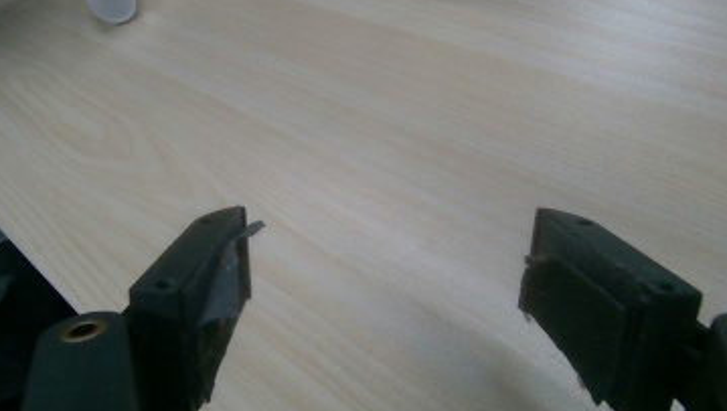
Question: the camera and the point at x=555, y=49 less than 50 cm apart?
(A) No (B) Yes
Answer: B

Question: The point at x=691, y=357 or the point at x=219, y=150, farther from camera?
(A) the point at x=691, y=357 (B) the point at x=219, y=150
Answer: B

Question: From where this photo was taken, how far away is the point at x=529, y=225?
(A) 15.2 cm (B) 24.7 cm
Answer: A

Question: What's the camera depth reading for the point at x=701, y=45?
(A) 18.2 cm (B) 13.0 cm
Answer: A

